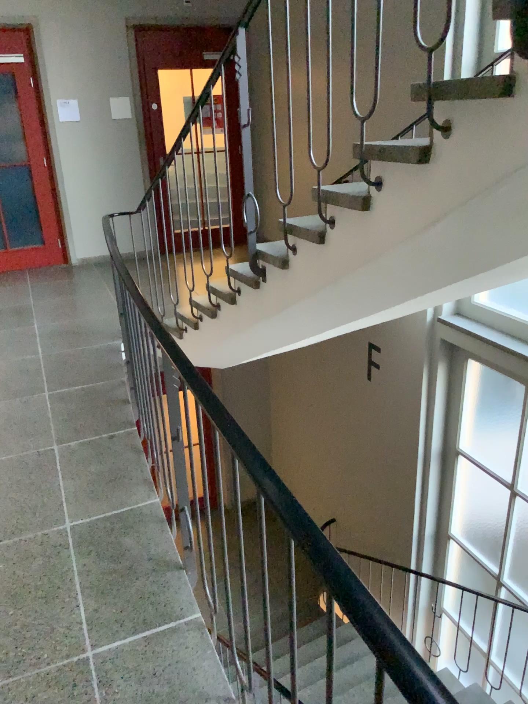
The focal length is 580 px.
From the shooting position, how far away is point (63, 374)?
380cm

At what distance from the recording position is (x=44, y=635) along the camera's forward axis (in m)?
1.88

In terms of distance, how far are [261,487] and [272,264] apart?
177cm

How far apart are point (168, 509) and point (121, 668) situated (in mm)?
658

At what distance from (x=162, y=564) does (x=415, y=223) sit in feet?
4.88

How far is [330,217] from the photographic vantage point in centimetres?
222

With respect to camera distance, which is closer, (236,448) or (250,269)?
(236,448)

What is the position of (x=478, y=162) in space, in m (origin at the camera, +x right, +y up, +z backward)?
(0.55, 0.46, -1.48)

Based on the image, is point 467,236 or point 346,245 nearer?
point 467,236

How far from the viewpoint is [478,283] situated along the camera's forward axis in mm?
2273

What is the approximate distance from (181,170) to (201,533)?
206 cm

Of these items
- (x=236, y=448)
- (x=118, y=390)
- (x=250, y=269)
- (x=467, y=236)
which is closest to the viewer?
(x=236, y=448)

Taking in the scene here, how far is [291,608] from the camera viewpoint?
1.09 m

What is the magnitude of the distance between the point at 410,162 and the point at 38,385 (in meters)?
2.80

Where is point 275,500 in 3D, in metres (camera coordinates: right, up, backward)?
(0.02, -0.28, -1.07)

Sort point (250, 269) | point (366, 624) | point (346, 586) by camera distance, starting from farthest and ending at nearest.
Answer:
point (250, 269) > point (346, 586) > point (366, 624)

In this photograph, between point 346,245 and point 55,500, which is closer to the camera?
point 346,245

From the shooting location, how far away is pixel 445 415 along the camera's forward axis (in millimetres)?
4844

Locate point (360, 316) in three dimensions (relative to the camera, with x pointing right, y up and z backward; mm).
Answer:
(468, 135, -2811)

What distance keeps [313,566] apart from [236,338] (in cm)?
256

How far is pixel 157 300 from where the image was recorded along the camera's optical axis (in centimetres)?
409

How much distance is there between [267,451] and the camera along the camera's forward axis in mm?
4883

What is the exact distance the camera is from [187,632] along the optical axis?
186 cm
